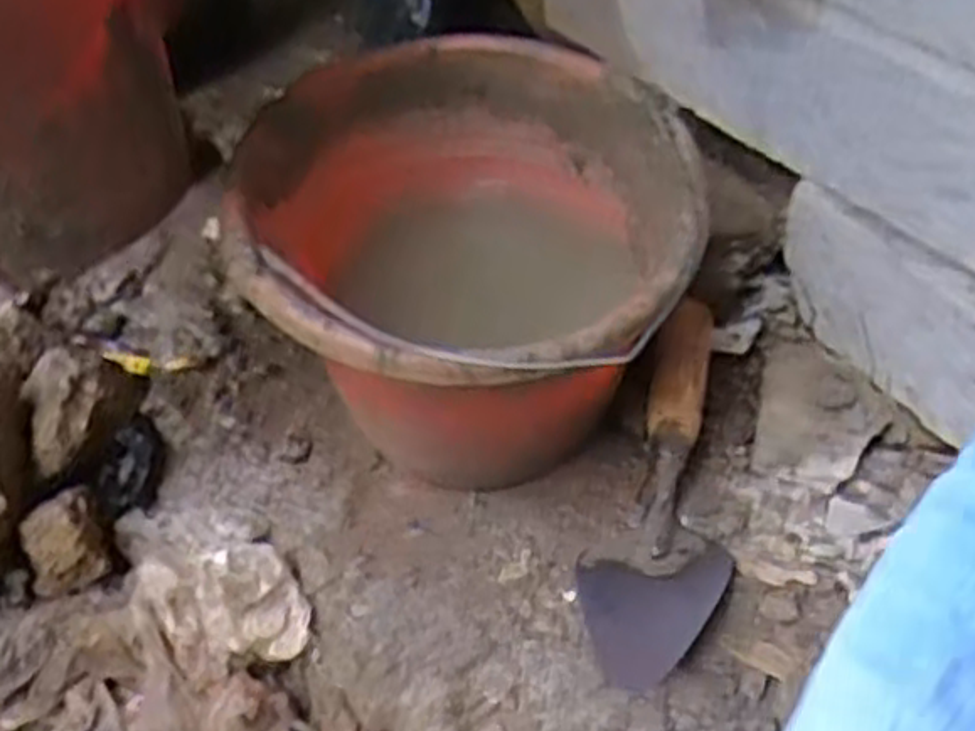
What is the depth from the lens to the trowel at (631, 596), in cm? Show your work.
Edge pixels: (713, 323), (594, 655)
Actual size parallel to the image plane ~ 19.8 cm
Apparent size = sqrt((713 - 594)**2 + (655 - 323)**2) = 353 px
Focal length ~ 1080 px
Distance from the camera = focal length * actual size / apparent size = 1080 * 19.8 / 353 = 60.6 cm
